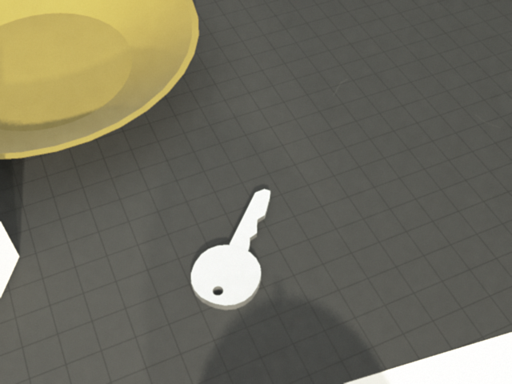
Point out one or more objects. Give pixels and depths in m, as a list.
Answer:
- key [232,263]: 0.235 m

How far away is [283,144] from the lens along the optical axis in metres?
0.277

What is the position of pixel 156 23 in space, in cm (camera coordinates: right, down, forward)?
(-4.9, -8.2, 31.1)

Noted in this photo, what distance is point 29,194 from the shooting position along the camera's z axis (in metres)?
0.260

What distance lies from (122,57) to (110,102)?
0.032 meters

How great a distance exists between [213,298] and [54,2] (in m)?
0.195

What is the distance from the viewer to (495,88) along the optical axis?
30.0 centimetres

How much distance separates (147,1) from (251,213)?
0.136m

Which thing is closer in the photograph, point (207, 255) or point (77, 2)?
point (207, 255)

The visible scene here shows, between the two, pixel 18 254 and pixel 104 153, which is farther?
pixel 104 153

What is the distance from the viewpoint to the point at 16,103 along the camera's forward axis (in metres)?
0.288

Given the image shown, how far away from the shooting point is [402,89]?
0.982 ft

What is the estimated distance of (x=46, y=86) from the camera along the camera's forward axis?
0.295 m

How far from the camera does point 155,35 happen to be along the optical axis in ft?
1.008

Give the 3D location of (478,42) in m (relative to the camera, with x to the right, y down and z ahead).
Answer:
(0.112, -0.076, 0.321)

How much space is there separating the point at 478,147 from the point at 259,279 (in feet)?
0.385

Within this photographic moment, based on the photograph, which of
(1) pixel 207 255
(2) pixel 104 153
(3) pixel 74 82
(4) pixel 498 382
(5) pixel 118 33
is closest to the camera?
(4) pixel 498 382

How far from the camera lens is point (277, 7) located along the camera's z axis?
0.340 meters
